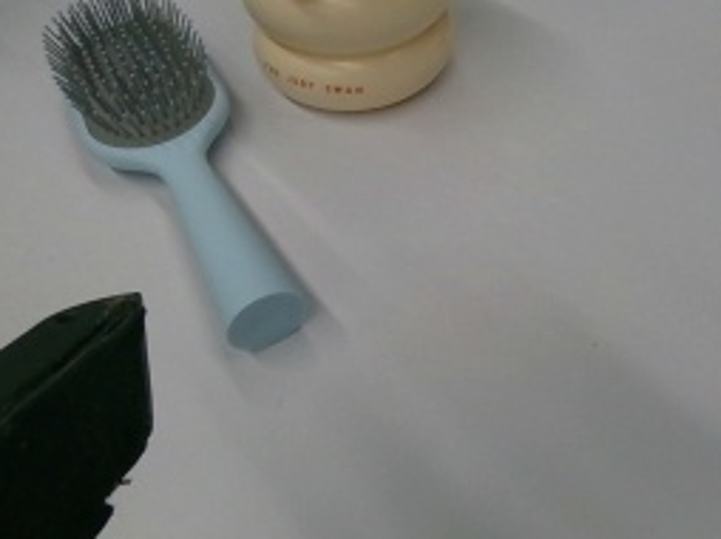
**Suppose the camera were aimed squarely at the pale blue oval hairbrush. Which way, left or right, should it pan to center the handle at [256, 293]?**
right

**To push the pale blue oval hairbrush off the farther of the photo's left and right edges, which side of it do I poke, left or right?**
left

